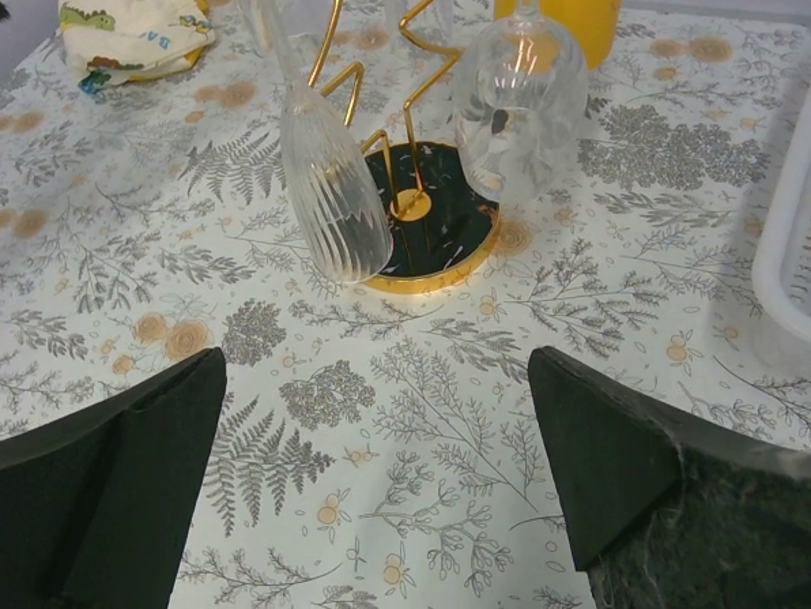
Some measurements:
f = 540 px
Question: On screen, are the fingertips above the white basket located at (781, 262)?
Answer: No.

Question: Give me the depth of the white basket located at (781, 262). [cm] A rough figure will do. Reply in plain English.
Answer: The white basket sits about 29 cm away.

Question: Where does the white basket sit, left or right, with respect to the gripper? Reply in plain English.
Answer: I'm going with right.

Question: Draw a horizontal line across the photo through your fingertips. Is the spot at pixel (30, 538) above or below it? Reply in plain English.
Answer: In the photo, the spot at pixel (30, 538) is below the fingertips.

